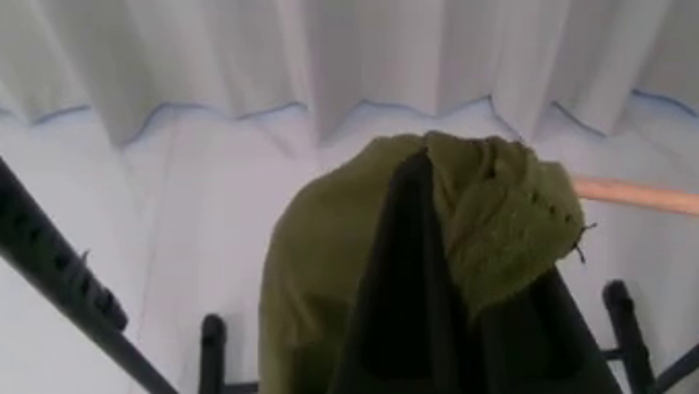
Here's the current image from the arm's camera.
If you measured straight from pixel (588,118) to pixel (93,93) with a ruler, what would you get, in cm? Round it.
97 cm

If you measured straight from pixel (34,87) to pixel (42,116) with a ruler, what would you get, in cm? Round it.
8 cm

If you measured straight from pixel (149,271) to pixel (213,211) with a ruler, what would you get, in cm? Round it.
16 cm

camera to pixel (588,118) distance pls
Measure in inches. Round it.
53 in

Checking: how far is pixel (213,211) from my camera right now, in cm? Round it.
130 cm

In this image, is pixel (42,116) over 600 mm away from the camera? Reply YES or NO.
YES

